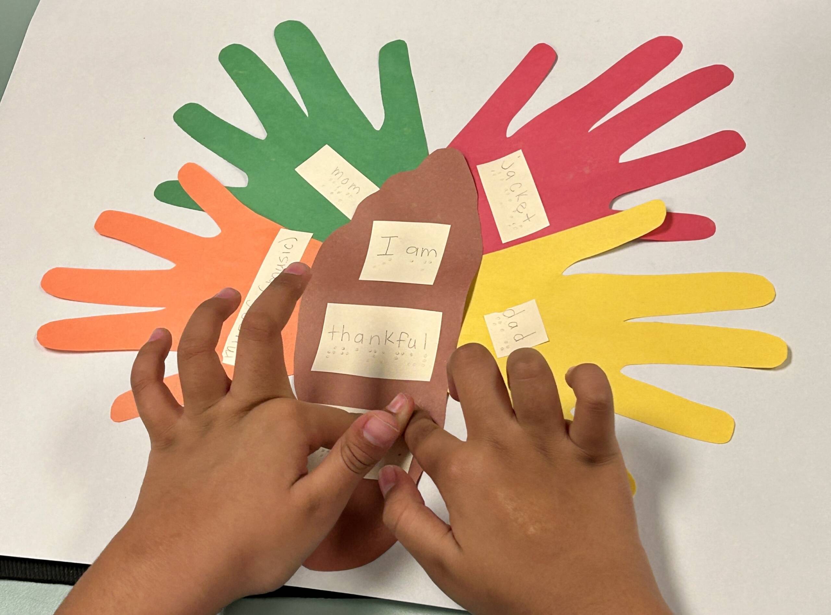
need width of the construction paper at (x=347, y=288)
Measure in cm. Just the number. 7.2
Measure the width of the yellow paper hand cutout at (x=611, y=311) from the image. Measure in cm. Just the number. 13.3
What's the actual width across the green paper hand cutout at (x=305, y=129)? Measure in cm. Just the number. 14.2
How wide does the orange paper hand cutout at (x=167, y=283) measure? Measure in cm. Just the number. 12.5
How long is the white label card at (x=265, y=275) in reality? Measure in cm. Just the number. 7.1
